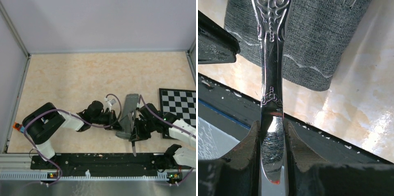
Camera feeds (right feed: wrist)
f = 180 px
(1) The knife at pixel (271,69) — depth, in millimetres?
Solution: About 98mm.
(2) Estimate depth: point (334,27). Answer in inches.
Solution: About 4.6in.
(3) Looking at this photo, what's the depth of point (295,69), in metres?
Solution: About 0.141m.
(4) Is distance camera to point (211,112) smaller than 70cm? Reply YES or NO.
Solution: YES.
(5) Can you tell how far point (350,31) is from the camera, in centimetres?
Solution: About 11.6cm.
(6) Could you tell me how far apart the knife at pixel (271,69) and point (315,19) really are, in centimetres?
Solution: About 4.9cm.
